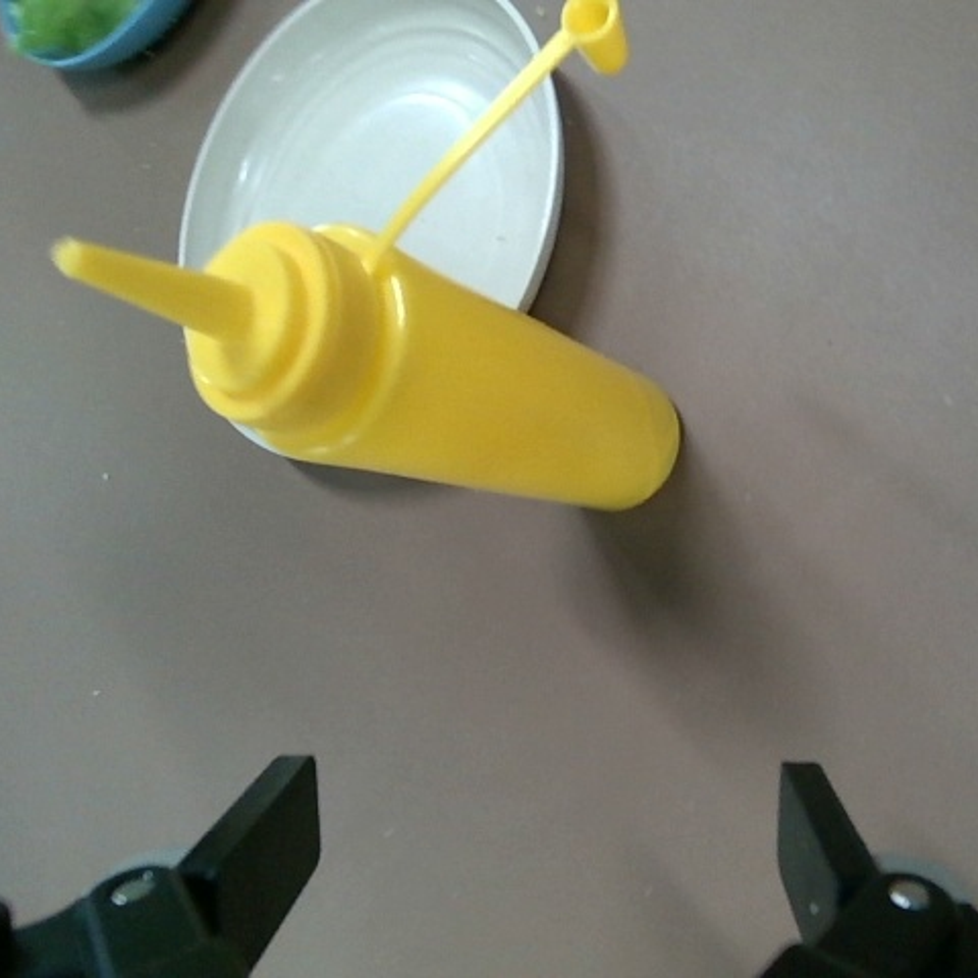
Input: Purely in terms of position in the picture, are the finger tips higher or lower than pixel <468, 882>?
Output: The finger tips are higher in the picture.
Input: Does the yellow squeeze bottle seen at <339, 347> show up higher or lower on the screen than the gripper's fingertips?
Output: In the picture, the yellow squeeze bottle seen at <339, 347> appears higher than the gripper's fingertips.
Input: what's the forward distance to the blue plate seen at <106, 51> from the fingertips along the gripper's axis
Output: Still 10.7in.
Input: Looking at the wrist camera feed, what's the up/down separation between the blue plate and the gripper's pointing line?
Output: About 10.1in up.
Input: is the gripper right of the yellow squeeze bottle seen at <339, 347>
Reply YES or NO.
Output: YES
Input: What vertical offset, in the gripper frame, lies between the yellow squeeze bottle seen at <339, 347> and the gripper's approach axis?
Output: It's 3.4in up.
